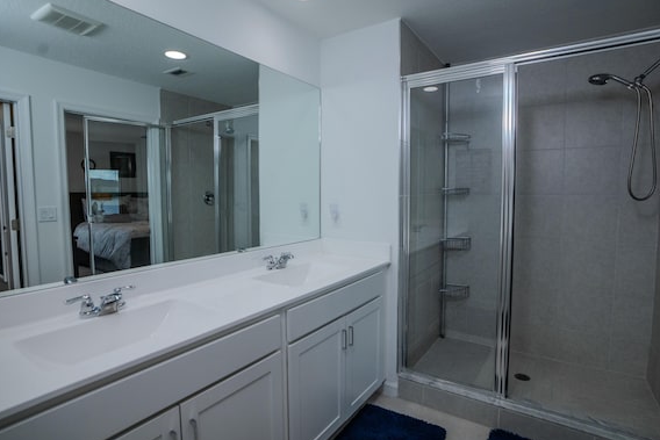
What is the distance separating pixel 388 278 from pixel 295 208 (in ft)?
2.57

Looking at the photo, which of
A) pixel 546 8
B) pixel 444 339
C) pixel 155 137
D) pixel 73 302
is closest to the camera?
pixel 73 302

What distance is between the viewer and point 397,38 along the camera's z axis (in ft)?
7.16

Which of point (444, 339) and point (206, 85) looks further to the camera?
point (444, 339)

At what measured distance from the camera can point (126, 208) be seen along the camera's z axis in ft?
5.21

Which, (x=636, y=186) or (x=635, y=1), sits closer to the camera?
(x=635, y=1)

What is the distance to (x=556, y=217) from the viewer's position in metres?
2.59

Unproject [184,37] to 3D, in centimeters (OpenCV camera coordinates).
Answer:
(-69, -87, 172)

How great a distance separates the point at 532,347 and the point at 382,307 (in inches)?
55.2

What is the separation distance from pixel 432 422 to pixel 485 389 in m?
0.37

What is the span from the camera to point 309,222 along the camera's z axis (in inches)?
99.5

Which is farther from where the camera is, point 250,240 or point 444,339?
point 444,339

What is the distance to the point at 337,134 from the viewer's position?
8.02 ft

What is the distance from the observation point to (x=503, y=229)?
2020 millimetres

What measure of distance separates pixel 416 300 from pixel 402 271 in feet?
1.03

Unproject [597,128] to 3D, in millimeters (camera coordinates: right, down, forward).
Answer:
(1877, -642, 2404)

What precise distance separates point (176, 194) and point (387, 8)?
5.16 feet

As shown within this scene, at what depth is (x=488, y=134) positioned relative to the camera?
2265mm

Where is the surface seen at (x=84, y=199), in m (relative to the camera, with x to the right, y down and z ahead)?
(-0.96, -0.08, 1.43)

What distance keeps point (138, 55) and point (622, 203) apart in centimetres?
300

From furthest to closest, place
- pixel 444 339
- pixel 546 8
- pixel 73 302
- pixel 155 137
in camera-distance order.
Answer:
pixel 444 339 → pixel 546 8 → pixel 155 137 → pixel 73 302

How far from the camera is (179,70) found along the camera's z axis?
1.75m

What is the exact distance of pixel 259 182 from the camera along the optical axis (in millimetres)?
2228
